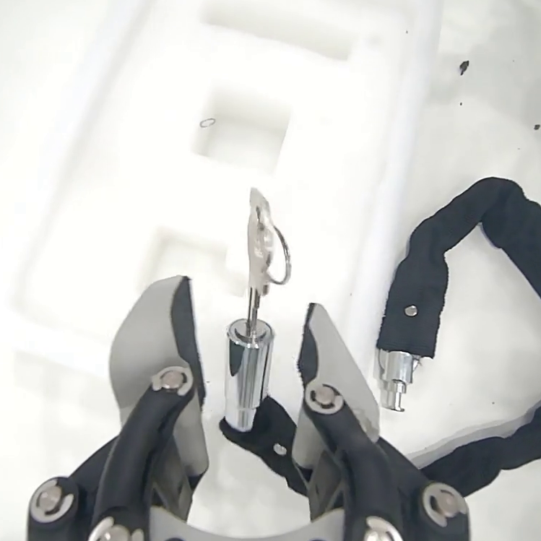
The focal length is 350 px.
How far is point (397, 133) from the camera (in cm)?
20.1
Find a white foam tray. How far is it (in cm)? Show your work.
Location: (308, 63)
Endpoints: (48, 140), (395, 219)
Size in pixels = sqrt((395 - 48)**2 + (219 - 140)**2) = 356 px
Physical size ~ 20.2 cm
Depth = focal length * physical size / size in pixels = 350 * 20.2 / 356 = 19.9 cm
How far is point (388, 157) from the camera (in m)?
0.20
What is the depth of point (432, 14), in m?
0.22
